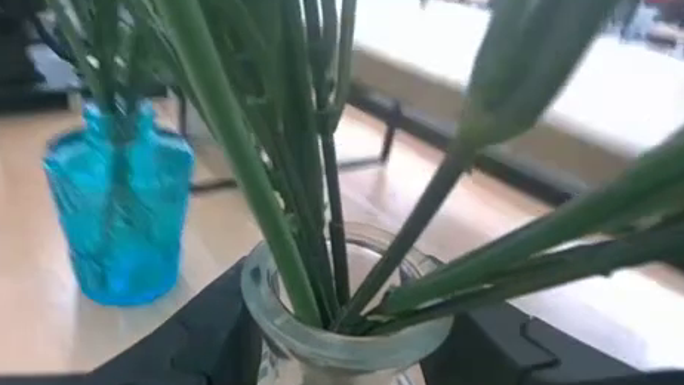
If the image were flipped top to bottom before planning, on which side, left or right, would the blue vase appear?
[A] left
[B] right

A

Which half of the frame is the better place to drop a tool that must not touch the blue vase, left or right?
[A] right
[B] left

A

